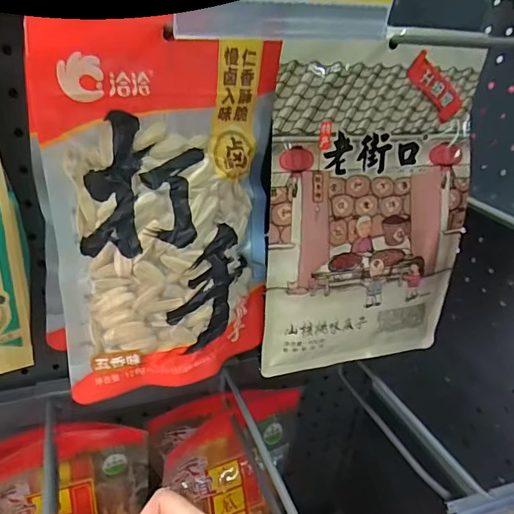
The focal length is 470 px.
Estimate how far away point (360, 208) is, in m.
0.33
